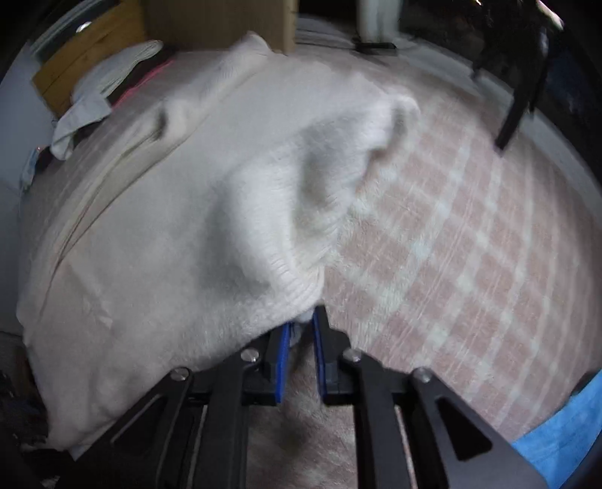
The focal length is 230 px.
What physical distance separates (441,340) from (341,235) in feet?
0.308

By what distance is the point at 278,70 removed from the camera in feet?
0.755

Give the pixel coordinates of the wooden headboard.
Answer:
(75, 56)

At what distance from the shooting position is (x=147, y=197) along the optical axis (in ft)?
0.590

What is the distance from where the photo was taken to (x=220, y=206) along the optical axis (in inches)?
6.48

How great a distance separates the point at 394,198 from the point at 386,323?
8.6 cm

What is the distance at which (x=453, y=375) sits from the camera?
10.7 centimetres

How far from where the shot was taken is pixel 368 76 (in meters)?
0.214

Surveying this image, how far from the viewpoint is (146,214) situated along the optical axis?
0.173 m

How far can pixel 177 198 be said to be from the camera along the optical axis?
0.574 ft

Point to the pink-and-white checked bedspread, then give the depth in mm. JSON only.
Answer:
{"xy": [470, 245], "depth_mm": 133}

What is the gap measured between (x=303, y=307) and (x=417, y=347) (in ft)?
0.241

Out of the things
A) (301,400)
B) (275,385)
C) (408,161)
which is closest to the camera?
(275,385)

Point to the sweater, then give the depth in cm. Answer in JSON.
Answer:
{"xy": [158, 263], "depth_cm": 15.8}

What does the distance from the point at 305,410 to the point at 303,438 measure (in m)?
0.020

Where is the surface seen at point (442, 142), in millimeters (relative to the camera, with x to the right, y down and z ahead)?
(129, -101, 166)

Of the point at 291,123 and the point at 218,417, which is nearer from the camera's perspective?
the point at 218,417

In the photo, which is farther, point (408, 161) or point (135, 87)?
point (135, 87)

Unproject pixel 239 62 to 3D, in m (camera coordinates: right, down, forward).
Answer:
(-0.080, -0.247, 0.219)

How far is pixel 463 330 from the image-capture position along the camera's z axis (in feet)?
0.379
